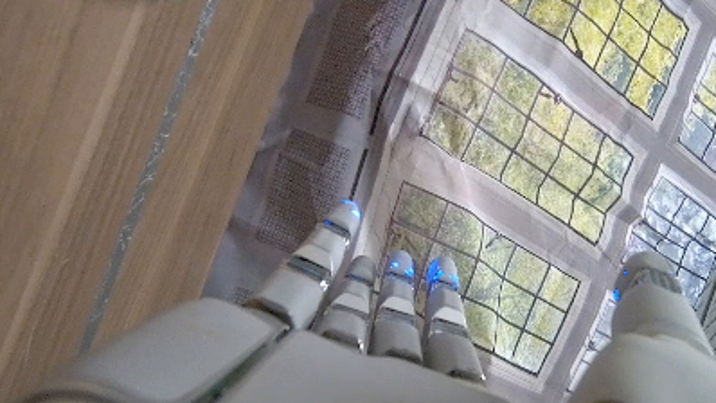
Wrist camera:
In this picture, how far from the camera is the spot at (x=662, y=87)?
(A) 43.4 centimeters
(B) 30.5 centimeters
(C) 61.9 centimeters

(C)

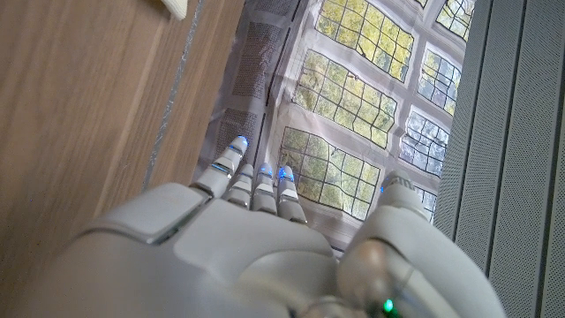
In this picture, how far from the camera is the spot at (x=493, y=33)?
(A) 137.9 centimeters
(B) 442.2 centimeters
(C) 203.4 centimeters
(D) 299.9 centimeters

(A)

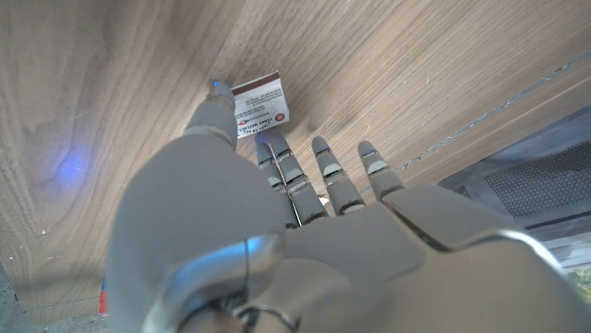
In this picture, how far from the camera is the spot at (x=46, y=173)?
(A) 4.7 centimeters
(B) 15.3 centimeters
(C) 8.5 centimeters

(B)

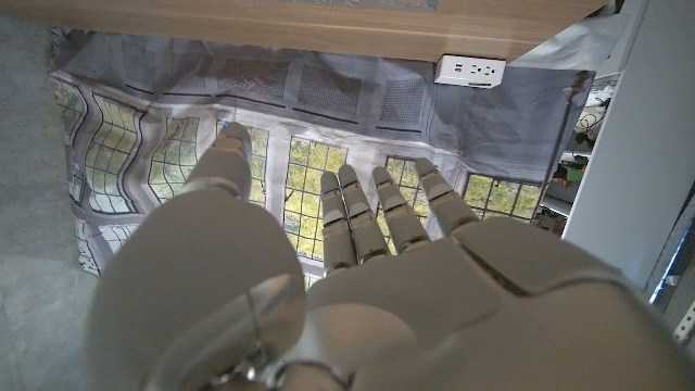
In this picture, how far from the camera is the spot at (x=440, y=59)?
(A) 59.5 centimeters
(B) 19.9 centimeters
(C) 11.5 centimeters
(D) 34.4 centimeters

(A)

